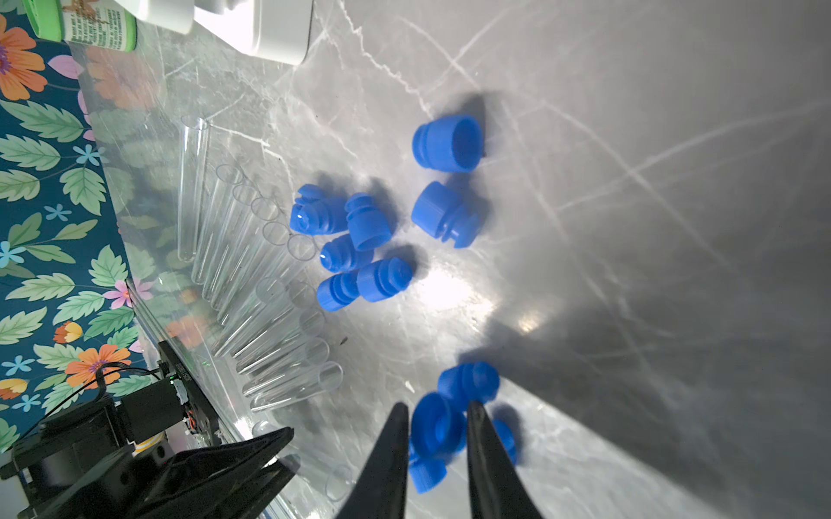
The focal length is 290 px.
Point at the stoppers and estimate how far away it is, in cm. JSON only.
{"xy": [448, 144], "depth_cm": 8.1}
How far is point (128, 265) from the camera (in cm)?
58.3
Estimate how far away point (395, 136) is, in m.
0.11
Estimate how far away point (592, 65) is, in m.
0.07
